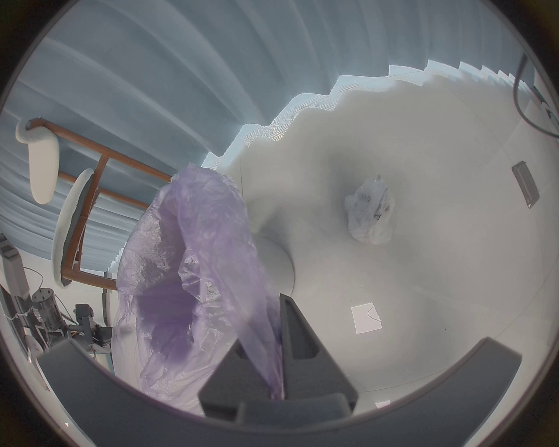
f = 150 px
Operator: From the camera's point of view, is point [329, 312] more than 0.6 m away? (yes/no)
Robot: no
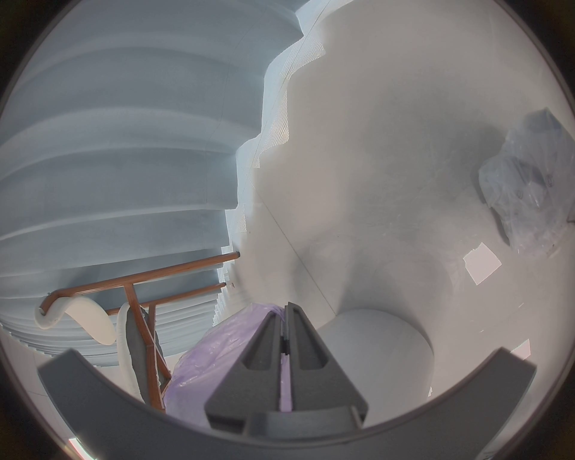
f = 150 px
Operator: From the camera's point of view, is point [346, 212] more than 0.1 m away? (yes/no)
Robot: yes
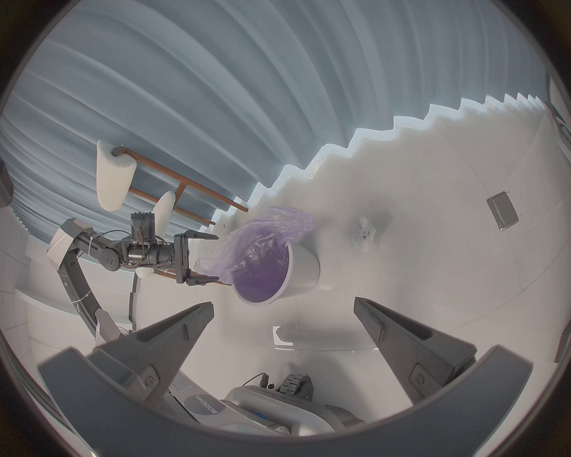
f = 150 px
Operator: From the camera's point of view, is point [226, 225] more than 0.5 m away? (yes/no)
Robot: yes
